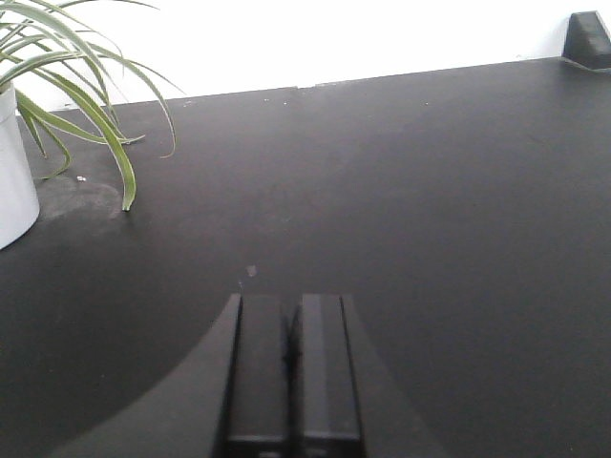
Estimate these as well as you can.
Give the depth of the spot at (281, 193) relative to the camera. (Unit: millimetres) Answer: It's roughly 492 millimetres from the lens.
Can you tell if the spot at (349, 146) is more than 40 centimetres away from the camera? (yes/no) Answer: yes
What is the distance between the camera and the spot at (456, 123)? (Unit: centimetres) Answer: The depth is 60.0 centimetres.
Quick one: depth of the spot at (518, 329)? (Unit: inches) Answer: Approximately 11.8 inches.
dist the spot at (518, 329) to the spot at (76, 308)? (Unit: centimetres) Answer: ~31.3 centimetres
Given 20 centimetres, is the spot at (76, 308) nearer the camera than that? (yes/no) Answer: no
